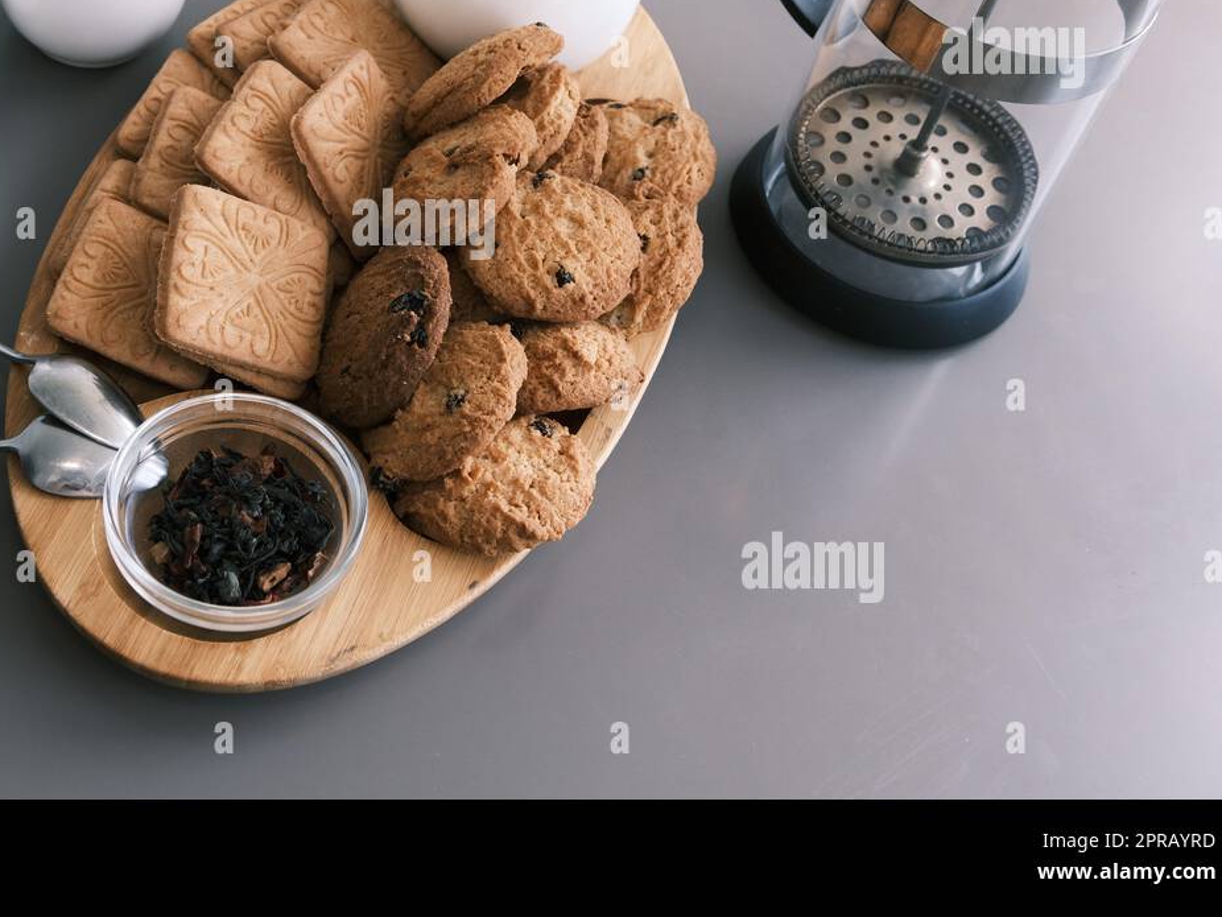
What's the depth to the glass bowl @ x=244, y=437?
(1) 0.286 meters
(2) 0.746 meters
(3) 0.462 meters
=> (2)
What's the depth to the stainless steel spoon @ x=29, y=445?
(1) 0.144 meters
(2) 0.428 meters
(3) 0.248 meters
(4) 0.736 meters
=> (4)
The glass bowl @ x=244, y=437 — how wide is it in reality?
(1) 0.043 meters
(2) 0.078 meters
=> (2)
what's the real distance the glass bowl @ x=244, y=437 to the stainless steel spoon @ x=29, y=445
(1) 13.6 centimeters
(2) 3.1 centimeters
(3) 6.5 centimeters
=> (3)
